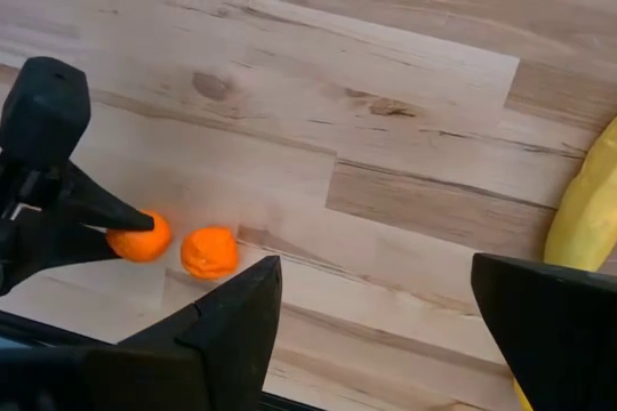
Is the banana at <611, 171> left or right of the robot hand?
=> For the banana at <611, 171>, it's right.
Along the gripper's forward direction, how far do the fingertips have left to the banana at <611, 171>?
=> Close to 12.0 centimetres.
